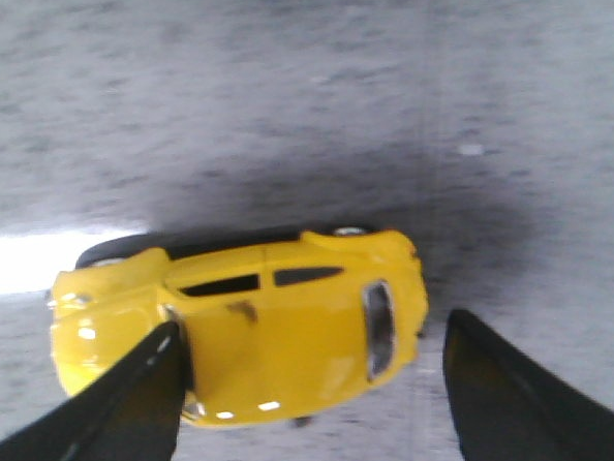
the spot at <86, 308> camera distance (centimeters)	12.3
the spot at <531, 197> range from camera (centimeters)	16.4
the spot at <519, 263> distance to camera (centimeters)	16.9
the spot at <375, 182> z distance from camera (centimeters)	15.7
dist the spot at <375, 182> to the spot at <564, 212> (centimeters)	6.4
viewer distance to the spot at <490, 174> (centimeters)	16.1
